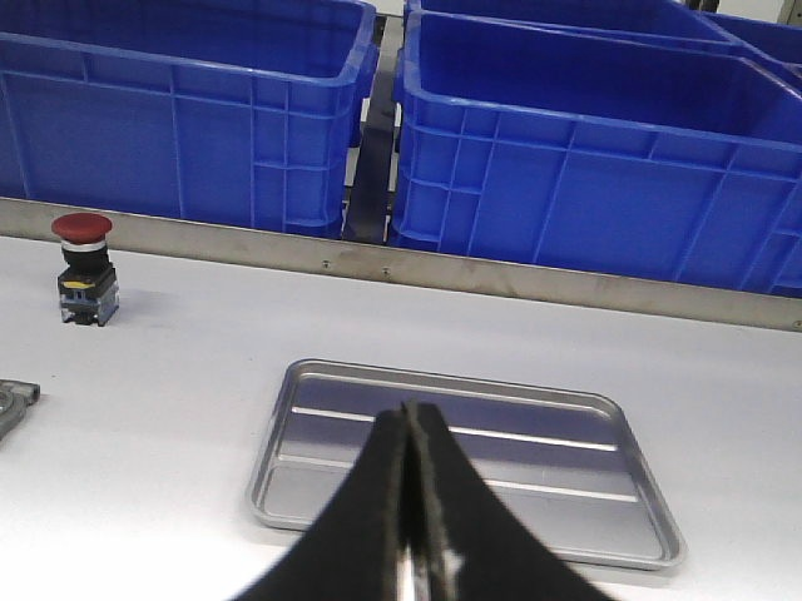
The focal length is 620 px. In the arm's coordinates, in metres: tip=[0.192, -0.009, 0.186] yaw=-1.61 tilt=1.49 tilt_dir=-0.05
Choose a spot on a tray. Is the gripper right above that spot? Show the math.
Tray: at (558, 456)
Going straight down, the gripper lands: below the image
Gap right in the image ≈ 0.113 m
Gap up in the image ≈ 0.220 m
Image right, in the arm's axes = (cos(yaw), sin(yaw)) = (cos(-1.61), sin(-1.61)) = (-0.039, -0.999)
Image up, in the arm's axes = (-sin(yaw), cos(yaw)) = (0.999, -0.039)
Move = gap right × image right + gap up × image up = 0.113 × (-0.039, -0.999) + 0.220 × (0.999, -0.039) = (0.215, -0.121) m
Target = tip + move = (0.192, -0.009) + (0.215, -0.121) = (0.407, -0.130) m
Length of the move = √(0.215² + (-0.121)²) = 0.247 m
Lined up (within 0.02 m)? 0.247 ≥ 0.02, so no
